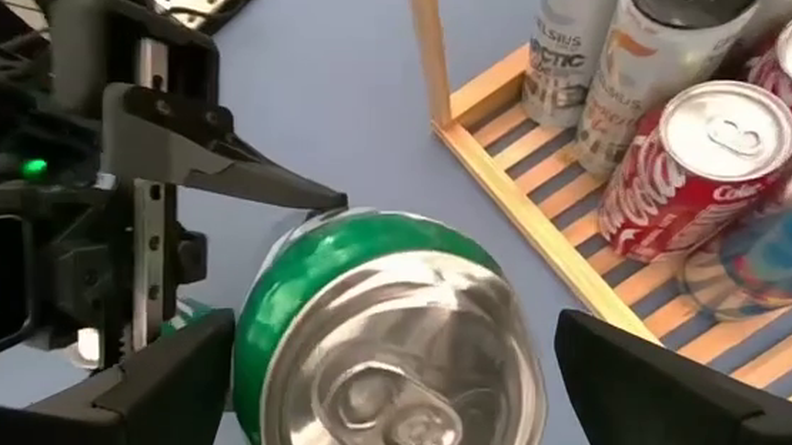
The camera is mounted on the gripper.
In terms of horizontal position, does the gripper sit left of the Coke can near (778,66)? (yes/no) yes
Should the gripper translate right or left in the image frame to decrease separation from the blue-tabbed can near (744,275)? right
Judging by the image, which way, down or up, should the Coke can near (778,66) go to reach the blue-tabbed can near (744,275)? down
